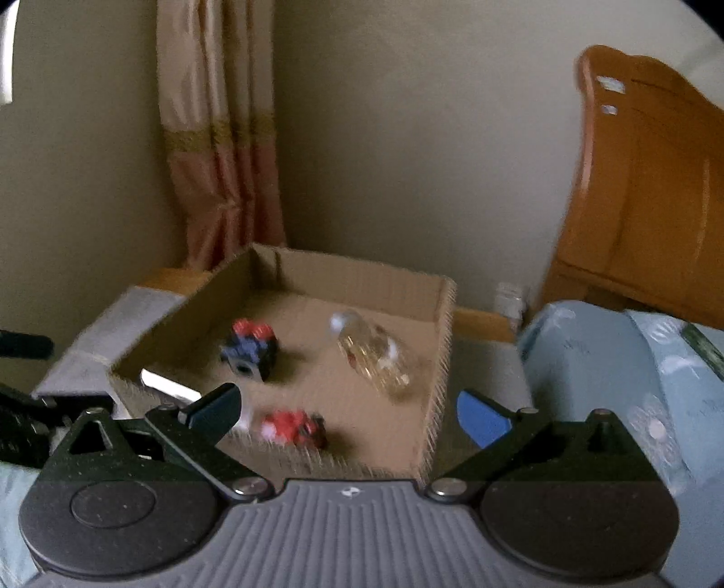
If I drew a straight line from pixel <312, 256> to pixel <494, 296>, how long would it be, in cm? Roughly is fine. 71 cm.
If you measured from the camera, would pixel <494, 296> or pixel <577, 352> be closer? Pixel <577, 352>.
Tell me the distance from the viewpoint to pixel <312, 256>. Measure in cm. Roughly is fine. 39 cm.
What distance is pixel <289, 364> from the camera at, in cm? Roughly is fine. 33 cm.
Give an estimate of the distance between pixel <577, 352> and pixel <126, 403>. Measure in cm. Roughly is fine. 67 cm.
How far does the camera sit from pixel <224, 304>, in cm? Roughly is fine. 37 cm.
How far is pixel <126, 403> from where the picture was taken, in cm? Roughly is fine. 23 cm.
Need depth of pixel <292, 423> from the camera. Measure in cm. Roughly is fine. 24 cm.
